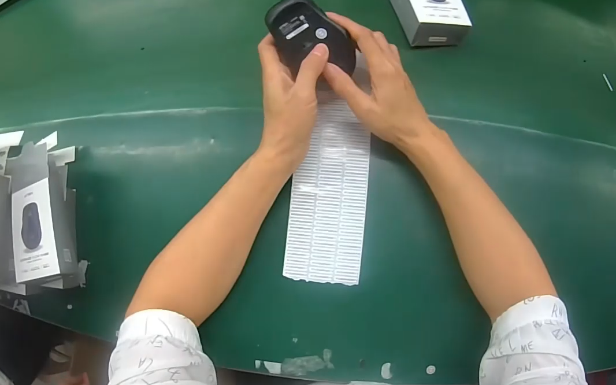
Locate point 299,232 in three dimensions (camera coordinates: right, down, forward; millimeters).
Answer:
(-9, 42, 377)

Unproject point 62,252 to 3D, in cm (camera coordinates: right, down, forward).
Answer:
(-26.4, 6.2, 31.4)

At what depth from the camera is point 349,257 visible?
0.37 meters

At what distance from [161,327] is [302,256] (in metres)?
0.16

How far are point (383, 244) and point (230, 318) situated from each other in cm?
18.5

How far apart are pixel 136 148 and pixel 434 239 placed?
1.210 feet

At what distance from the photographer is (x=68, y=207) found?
14.39 inches

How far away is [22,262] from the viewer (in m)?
0.30

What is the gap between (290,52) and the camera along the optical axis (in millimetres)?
329

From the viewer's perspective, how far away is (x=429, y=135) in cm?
32.7

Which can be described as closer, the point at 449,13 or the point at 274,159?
the point at 274,159

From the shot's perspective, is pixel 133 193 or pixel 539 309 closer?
pixel 539 309

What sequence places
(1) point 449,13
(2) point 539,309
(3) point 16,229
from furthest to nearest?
(1) point 449,13 > (3) point 16,229 > (2) point 539,309

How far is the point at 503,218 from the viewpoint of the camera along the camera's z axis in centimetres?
29.8

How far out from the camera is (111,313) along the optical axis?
381mm

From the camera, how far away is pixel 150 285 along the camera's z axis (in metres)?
0.31

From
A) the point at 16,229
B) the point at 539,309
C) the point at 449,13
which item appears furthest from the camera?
the point at 449,13

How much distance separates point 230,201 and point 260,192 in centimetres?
3.0

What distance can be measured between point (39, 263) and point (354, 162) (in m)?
0.36

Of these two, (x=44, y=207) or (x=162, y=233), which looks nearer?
(x=44, y=207)

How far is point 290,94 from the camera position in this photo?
31.1 cm

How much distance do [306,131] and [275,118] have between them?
3.1cm

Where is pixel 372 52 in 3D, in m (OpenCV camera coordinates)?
(0.063, -0.133, 0.317)
